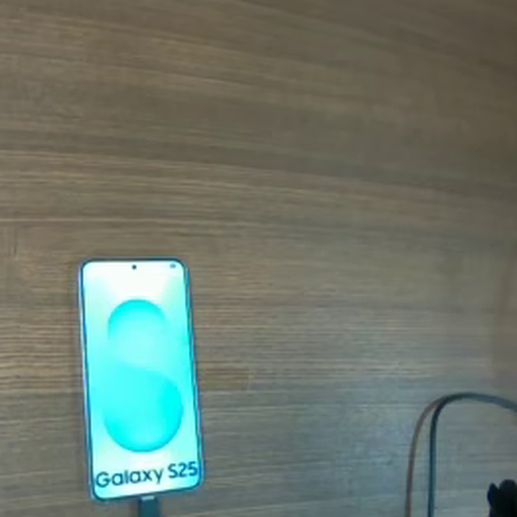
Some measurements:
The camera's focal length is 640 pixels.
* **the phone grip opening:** 7 centimetres
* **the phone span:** 14 centimetres
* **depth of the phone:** 39 centimetres
